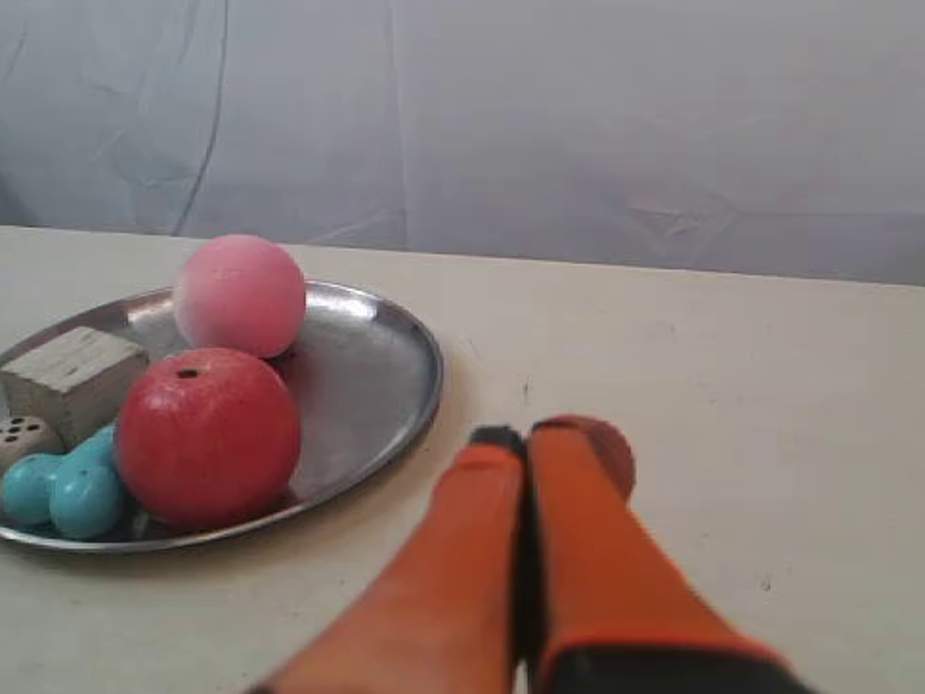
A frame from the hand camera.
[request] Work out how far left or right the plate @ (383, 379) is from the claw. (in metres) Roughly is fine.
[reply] 0.08 left
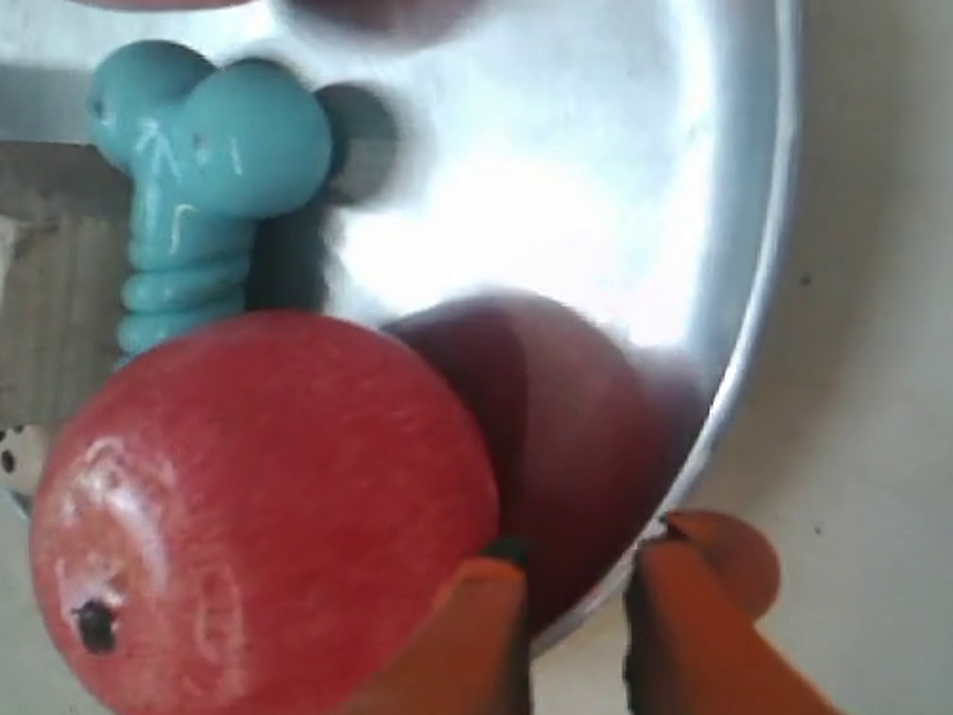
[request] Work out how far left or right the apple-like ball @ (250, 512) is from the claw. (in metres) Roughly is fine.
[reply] 0.05 left
